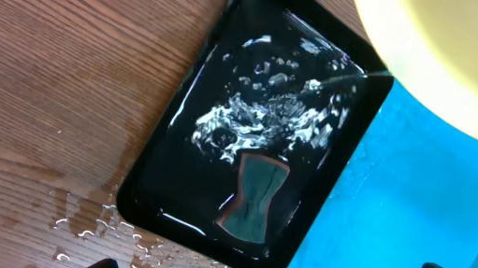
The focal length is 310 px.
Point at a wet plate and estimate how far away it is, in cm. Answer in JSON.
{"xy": [279, 98], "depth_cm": 32.9}
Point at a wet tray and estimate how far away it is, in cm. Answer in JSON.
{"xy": [428, 199], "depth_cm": 40.3}
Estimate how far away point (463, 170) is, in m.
0.41
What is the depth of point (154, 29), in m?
0.29
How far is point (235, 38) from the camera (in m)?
0.31
